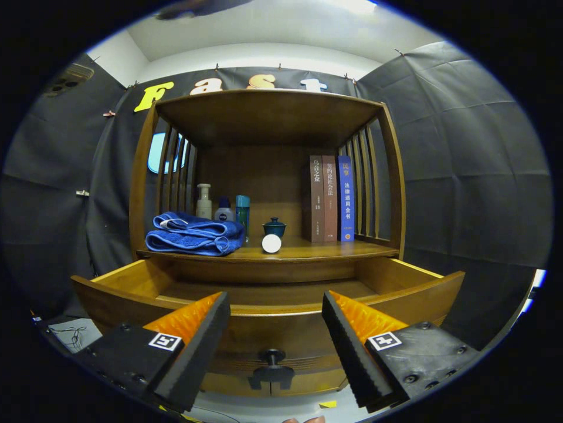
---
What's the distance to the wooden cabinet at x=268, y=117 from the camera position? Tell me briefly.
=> That's 452 mm.
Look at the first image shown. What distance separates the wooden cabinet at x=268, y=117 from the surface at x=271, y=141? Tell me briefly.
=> They're about 173 mm apart.
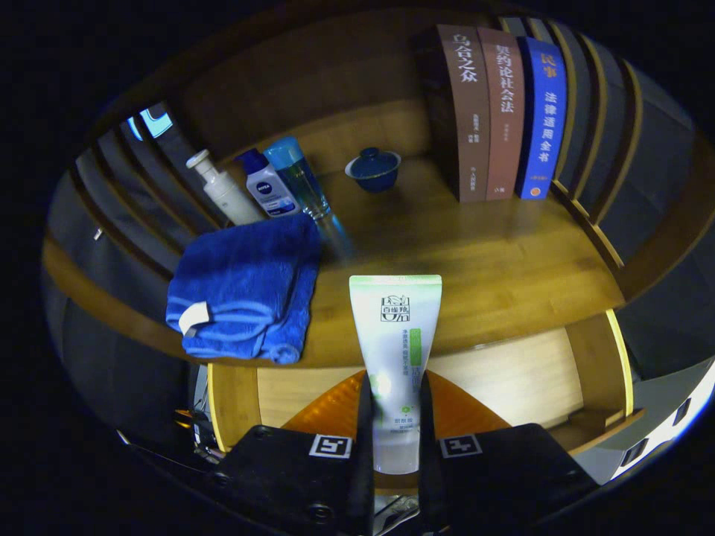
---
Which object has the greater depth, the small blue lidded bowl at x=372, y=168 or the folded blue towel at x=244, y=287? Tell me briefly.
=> The small blue lidded bowl lies farther out.
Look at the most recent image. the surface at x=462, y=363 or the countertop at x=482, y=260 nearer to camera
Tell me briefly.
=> The countertop at x=482, y=260 is in front.
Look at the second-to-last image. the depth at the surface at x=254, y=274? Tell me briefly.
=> 452 mm or so.
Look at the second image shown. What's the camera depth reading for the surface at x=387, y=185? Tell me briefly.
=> The camera is 319 mm from the surface at x=387, y=185.
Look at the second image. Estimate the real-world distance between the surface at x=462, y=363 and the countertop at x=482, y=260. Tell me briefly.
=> Looks like 156 mm.
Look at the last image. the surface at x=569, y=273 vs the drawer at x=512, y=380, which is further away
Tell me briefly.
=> The drawer at x=512, y=380, by depth.
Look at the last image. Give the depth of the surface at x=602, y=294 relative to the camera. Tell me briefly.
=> The surface at x=602, y=294 sits about 149 mm away.
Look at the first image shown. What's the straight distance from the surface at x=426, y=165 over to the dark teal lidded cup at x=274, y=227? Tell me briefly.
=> Close to 800 mm.
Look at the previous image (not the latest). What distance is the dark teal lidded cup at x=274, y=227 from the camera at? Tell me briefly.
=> Maybe 545 mm.
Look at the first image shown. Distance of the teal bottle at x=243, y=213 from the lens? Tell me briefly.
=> Close to 522 mm.
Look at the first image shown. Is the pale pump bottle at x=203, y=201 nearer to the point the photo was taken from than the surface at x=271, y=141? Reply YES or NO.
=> YES
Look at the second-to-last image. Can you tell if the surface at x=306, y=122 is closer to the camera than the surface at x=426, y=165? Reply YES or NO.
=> YES
